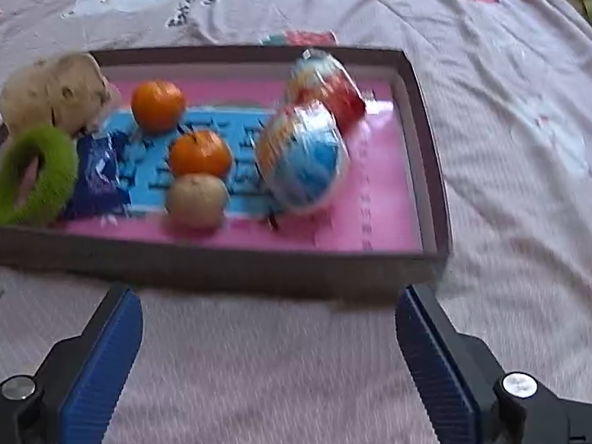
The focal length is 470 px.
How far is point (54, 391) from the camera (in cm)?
7.1
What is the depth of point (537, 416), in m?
0.06
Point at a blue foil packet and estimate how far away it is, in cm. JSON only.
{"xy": [102, 172], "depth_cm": 27.3}
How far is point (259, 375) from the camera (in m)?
0.19
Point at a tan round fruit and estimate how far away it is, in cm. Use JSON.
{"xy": [197, 202], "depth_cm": 24.6}
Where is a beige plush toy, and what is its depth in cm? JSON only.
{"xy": [56, 96], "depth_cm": 28.0}
